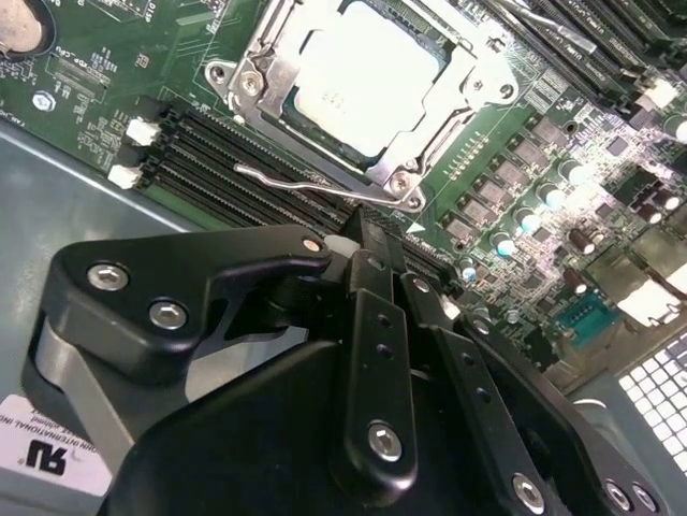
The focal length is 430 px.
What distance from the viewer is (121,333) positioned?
0.067 m

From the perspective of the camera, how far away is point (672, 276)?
0.174 m

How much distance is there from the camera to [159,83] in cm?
16.2

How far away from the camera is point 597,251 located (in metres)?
0.200

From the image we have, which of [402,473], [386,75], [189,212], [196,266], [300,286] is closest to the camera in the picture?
[402,473]

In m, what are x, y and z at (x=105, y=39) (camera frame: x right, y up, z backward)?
(-0.087, 0.079, -0.154)

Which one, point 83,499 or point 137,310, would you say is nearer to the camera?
point 137,310

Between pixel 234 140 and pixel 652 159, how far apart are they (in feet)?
0.572

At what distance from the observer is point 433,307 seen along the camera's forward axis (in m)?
0.121

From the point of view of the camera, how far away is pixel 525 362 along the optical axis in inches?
4.45

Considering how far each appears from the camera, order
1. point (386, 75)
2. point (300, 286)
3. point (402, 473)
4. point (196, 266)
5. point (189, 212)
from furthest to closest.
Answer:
1. point (189, 212)
2. point (386, 75)
3. point (300, 286)
4. point (196, 266)
5. point (402, 473)

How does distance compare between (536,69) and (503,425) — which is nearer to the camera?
(503,425)

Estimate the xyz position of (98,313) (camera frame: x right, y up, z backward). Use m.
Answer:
(-0.039, -0.009, -0.067)

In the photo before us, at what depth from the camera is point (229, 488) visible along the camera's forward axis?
0.055m

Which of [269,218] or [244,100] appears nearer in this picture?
[244,100]

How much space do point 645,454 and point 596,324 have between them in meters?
0.062

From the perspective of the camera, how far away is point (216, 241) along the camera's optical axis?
0.097 metres

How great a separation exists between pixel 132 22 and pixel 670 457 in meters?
0.257

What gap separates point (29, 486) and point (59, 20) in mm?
151

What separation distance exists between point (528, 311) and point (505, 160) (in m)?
0.088

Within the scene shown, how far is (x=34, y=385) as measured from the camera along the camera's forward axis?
79mm

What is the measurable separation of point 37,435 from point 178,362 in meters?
0.058

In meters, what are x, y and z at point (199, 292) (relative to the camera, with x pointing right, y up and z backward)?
(-0.027, -0.007, -0.080)
